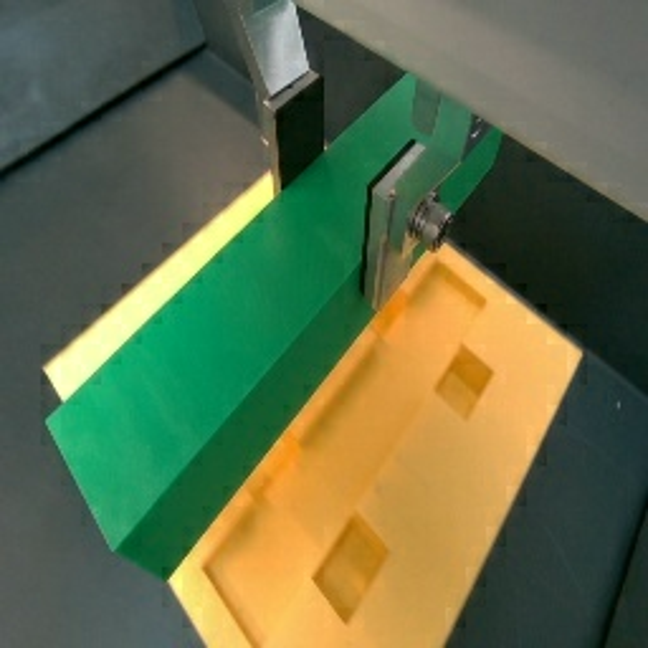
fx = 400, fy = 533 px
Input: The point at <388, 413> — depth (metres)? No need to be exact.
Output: 0.23 m
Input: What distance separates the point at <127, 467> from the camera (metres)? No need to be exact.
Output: 0.10 m
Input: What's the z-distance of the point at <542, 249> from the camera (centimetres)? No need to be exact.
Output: 29 cm
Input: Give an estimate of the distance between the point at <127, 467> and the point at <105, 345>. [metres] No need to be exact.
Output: 0.16 m
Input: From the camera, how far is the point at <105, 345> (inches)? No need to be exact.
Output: 9 in
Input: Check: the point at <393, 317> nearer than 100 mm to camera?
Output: No
